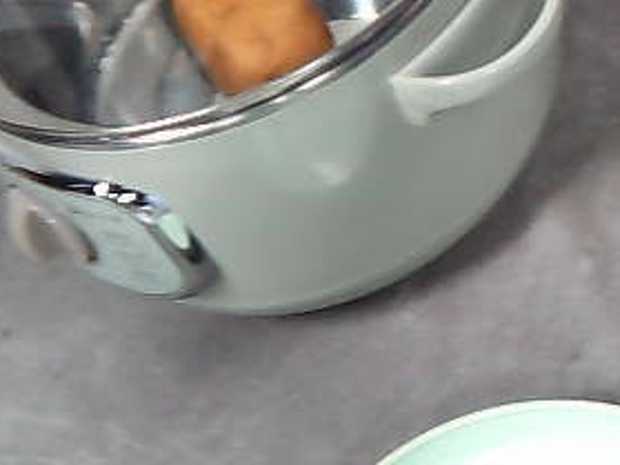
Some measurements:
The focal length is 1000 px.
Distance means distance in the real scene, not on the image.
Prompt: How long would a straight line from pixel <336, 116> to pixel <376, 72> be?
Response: They're about 2.0 cm apart.

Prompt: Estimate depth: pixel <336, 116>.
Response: Approximately 34.4 cm.

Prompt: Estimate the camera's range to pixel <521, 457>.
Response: Depth: 36.2 cm.

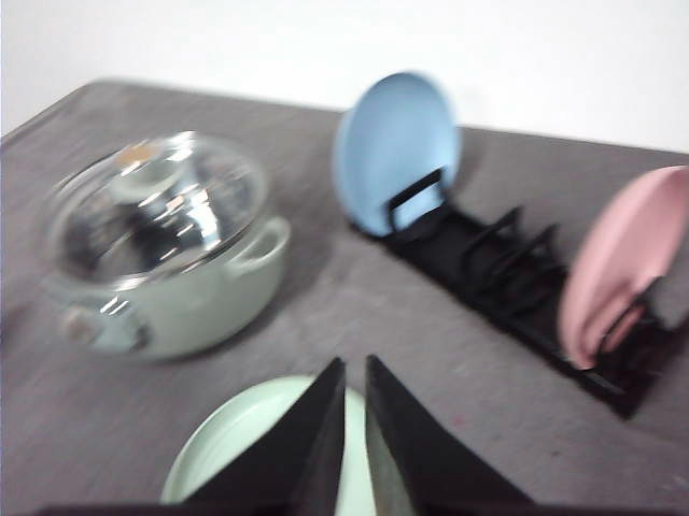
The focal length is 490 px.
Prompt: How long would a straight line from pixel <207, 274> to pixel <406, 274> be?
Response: They're about 25.2 cm apart.

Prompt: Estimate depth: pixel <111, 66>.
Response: Approximately 104.5 cm.

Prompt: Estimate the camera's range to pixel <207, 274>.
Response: Depth: 46.6 cm.

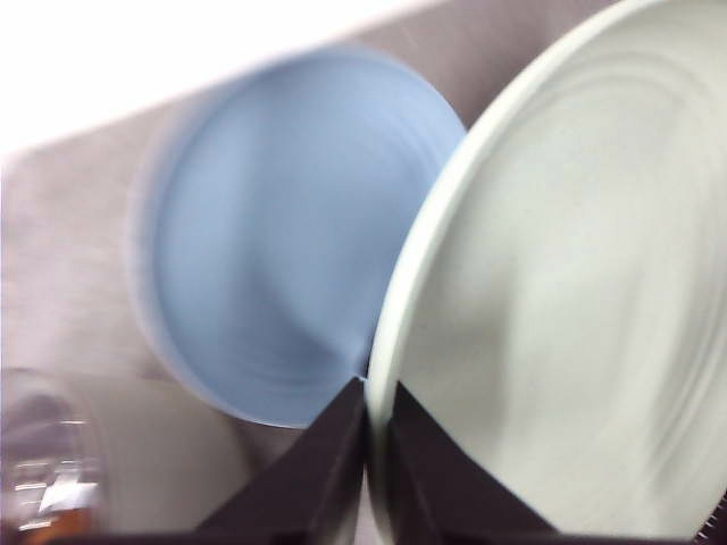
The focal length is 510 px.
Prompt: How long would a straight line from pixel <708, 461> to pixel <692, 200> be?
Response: They're about 10.5 cm apart.

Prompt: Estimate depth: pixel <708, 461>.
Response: Approximately 20.1 cm.

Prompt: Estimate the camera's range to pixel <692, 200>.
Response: Depth: 17.2 cm.

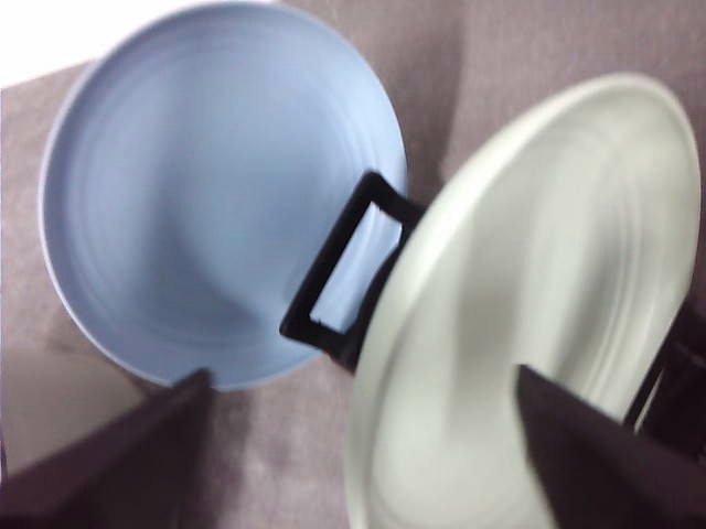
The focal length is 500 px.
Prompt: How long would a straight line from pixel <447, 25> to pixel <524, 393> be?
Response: They're about 33.3 cm apart.

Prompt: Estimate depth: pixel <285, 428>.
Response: Approximately 33.8 cm.

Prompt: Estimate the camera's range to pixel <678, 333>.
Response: Depth: 23.4 cm.

